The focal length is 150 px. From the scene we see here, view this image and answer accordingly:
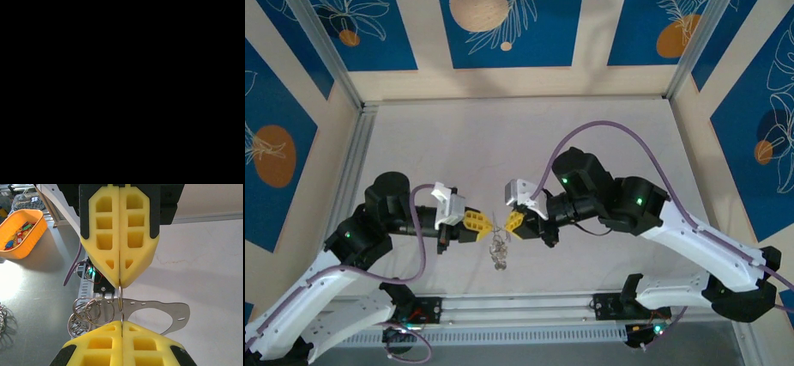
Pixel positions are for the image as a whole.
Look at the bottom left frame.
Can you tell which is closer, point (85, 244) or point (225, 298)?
point (85, 244)

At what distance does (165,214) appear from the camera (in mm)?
137

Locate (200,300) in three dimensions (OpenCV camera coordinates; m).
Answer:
(0.234, 0.076, 0.435)

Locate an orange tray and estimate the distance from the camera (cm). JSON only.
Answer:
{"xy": [19, 233], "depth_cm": 66.1}

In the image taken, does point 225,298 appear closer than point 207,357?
No

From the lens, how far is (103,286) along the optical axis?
483 mm

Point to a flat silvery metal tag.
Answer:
[163, 313]

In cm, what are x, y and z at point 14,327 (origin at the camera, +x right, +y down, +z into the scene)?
(-32.0, 15.8, 44.5)

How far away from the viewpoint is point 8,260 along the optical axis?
1.959 ft

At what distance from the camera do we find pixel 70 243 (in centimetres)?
61.6

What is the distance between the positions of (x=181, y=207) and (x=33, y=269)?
0.681 metres

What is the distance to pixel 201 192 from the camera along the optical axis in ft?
2.011

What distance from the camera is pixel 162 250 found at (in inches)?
21.68

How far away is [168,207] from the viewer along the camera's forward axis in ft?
0.431

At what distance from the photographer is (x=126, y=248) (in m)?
0.093

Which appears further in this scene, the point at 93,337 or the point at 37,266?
the point at 37,266

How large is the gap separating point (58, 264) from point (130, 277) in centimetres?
52.5

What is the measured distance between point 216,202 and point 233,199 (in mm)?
63

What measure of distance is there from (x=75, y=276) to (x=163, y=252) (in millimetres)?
325
